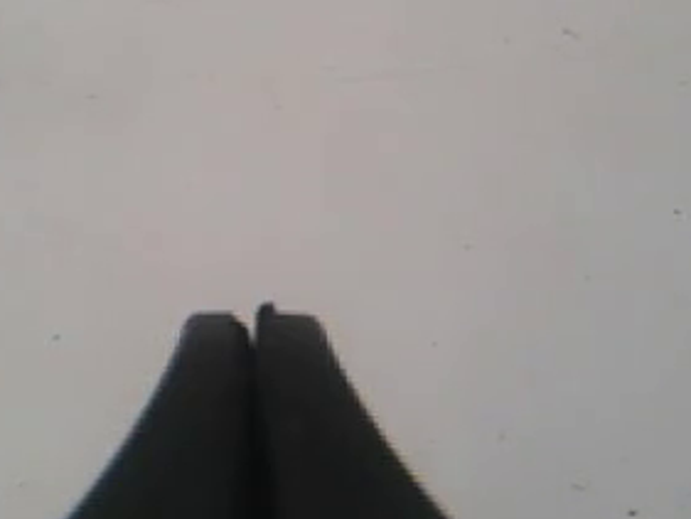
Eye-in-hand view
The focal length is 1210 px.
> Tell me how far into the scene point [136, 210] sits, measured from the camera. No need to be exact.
Roughly 299 millimetres from the viewpoint.
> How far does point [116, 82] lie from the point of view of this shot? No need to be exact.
Roughly 329 millimetres.
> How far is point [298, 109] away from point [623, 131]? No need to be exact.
~85 millimetres
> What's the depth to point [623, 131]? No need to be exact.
It's roughly 325 millimetres from the lens.
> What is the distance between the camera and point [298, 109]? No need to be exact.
Maybe 325 millimetres.
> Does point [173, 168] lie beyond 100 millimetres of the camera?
Yes
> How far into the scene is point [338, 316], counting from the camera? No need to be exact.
That's 282 millimetres.
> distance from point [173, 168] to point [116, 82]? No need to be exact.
Around 37 millimetres, point to point.
